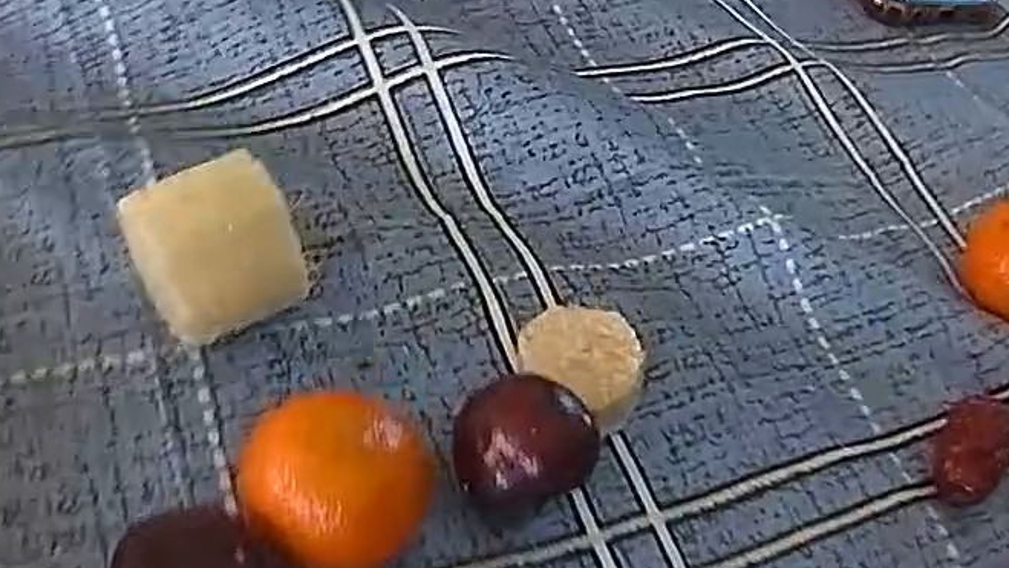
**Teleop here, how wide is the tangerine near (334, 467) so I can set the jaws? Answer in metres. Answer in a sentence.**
The width across the tangerine near (334, 467) works out to 0.035 meters.

